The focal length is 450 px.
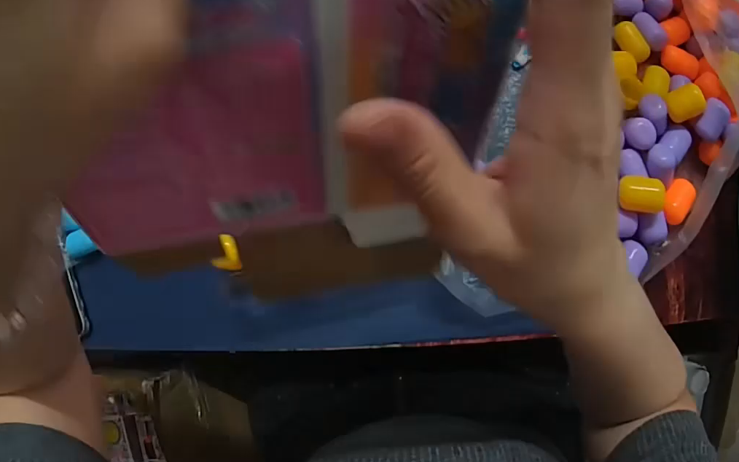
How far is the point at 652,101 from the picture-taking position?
0.367 m

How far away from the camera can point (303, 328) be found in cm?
43.0

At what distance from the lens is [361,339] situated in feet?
1.379

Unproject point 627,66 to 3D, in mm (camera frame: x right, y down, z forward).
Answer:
(270, -175, 392)

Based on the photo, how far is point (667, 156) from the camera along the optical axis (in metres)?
0.364

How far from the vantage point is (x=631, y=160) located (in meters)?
0.382

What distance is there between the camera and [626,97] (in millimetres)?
391

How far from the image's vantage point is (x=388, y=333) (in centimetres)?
42.3

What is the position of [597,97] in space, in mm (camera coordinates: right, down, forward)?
(59, -35, 102)

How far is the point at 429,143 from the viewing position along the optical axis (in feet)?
0.362

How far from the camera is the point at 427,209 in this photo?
120mm
